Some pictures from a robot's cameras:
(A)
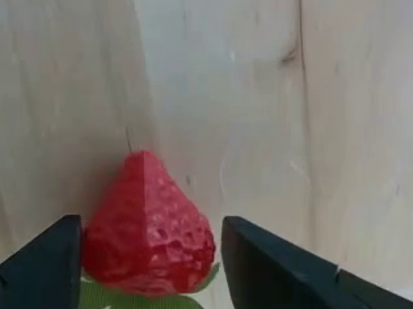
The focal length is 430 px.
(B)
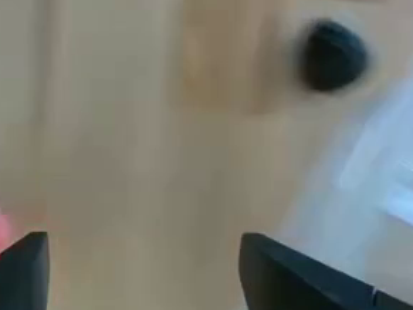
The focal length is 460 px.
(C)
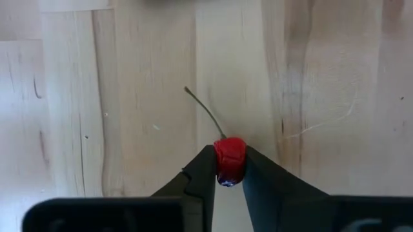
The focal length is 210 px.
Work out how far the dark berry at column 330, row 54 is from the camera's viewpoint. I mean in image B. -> 19.5 cm or so.
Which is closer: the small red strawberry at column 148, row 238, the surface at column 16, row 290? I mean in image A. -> The surface at column 16, row 290 sits closer.
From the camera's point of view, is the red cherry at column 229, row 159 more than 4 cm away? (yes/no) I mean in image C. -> yes
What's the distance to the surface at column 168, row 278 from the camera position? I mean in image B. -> Approximately 17.6 cm.
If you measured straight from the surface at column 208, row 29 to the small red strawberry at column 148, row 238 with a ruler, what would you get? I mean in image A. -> 5.8 cm or so.
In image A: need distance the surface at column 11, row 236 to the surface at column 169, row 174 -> ~4.7 cm
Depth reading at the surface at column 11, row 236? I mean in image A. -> Around 10.9 cm.
